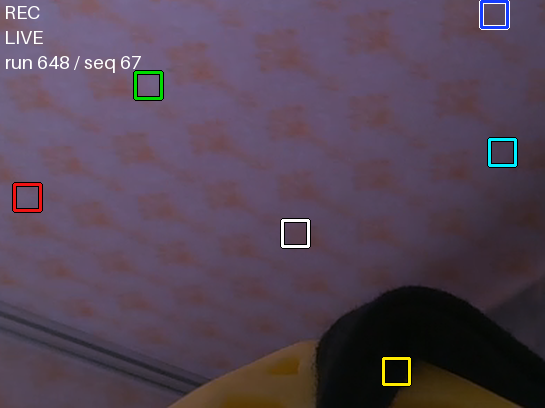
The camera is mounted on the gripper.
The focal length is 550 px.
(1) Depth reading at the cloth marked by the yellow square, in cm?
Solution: It's 7.8 cm away.
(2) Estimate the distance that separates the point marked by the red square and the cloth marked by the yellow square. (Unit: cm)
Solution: 73.9 cm or so.
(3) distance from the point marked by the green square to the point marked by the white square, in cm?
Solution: The distance is about 26.9 cm.
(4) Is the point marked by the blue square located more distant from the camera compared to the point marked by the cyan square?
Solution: No.
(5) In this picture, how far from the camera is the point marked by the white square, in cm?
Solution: It's roughly 73.1 cm from the lens.
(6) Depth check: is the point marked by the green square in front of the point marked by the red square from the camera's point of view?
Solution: Yes.
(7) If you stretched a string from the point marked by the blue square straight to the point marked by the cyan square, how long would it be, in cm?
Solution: Close to 17.2 cm.
